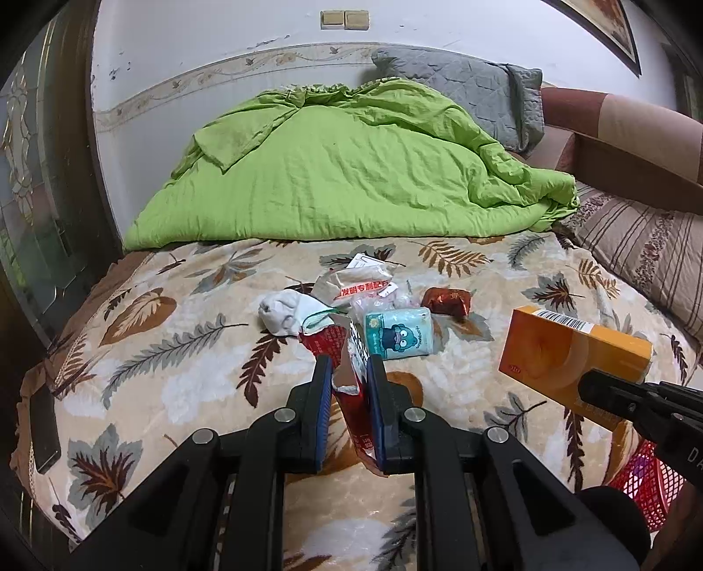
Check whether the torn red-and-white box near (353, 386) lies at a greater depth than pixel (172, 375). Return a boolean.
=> False
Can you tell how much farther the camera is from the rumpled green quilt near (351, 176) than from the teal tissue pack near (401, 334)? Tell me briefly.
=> 31.7 cm behind.
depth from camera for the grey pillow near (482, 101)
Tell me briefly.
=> 68.9 cm.
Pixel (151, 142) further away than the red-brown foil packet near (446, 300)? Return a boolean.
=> True
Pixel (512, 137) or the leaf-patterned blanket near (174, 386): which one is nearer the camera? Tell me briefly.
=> The leaf-patterned blanket near (174, 386) sits closer.
